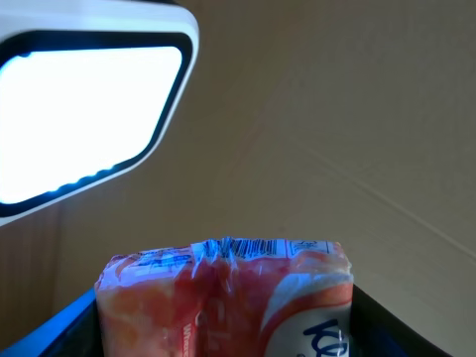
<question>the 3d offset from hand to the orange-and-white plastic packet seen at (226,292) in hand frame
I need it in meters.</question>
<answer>right by 0.001, up by 0.015, back by 0.014</answer>
